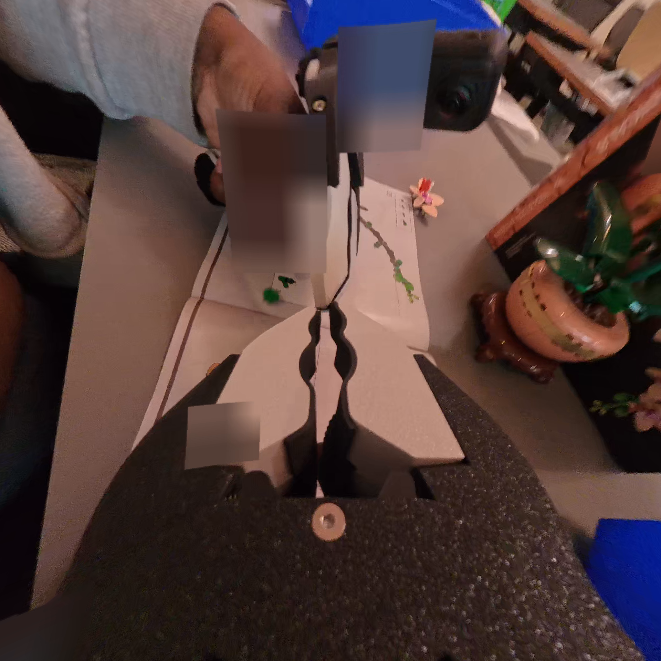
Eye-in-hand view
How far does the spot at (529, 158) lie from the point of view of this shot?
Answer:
Approximately 19.9 inches.
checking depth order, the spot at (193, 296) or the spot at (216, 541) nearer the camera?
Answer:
The spot at (216, 541).
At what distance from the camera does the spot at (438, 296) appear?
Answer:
Approximately 10.0 inches.
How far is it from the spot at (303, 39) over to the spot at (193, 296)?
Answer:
Approximately 16.9 inches.
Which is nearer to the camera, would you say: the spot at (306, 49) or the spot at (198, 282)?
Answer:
The spot at (198, 282).
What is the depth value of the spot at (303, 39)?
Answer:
Approximately 15.0 inches.
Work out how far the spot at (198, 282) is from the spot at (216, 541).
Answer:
Approximately 6.5 inches.
